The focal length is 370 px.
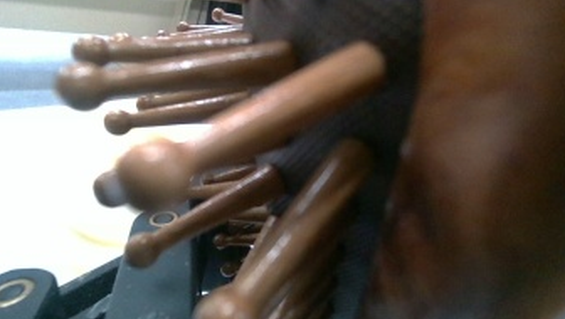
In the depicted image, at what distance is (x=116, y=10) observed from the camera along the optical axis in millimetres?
1481

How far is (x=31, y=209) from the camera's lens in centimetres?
28.9

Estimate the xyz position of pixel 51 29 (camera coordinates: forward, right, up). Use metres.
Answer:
(1.334, -0.870, 0.490)

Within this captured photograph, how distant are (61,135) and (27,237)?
150 millimetres

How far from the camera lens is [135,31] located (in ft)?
5.194

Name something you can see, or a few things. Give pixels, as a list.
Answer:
- wooden bristles [202, 148]

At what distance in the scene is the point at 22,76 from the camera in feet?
4.578

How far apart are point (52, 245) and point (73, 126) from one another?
0.180 m

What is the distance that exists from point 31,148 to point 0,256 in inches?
5.26

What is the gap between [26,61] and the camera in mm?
1370

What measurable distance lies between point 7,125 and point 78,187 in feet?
0.421

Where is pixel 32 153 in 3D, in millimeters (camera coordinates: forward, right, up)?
(342, -240, 6)

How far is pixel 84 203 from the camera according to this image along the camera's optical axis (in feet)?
1.029

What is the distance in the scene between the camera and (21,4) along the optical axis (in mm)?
1222

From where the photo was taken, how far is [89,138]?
39.5cm
